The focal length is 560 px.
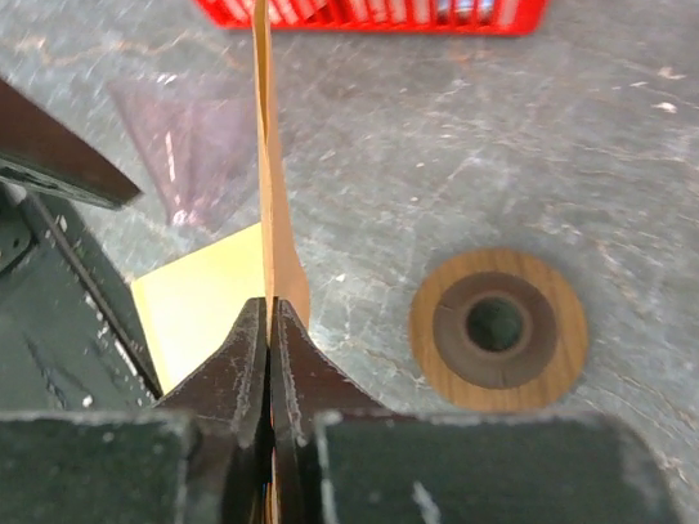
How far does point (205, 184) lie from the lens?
1.378 ft

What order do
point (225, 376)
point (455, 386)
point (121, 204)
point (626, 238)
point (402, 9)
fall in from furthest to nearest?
point (402, 9) > point (626, 238) > point (455, 386) > point (121, 204) > point (225, 376)

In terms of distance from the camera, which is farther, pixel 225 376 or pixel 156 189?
pixel 156 189

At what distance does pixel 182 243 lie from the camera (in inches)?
16.10

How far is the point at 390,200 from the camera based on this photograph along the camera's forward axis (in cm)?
39.0

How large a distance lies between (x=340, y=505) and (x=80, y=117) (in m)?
0.515

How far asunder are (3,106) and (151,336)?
0.283 metres

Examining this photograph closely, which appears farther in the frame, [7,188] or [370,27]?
[7,188]

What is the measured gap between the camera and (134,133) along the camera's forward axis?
448 millimetres

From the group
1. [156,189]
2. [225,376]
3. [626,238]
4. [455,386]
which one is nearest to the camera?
[225,376]

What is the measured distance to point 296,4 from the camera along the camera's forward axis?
404mm

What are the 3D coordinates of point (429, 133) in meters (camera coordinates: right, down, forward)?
(0.055, -0.091, 0.400)

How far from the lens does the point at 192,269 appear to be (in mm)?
400

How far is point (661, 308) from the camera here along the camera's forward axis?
342 millimetres

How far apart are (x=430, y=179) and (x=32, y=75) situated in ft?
1.288

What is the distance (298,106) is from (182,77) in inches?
4.44

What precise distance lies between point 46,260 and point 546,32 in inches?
16.44

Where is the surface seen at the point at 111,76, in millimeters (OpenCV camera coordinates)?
(-215, -168, 472)

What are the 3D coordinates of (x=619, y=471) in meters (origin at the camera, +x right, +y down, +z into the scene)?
(0.015, 0.012, 0.034)

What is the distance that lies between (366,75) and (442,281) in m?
0.175

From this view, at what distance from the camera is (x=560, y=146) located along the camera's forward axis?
1.249 feet

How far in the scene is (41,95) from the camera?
483 millimetres

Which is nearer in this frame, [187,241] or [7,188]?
[187,241]
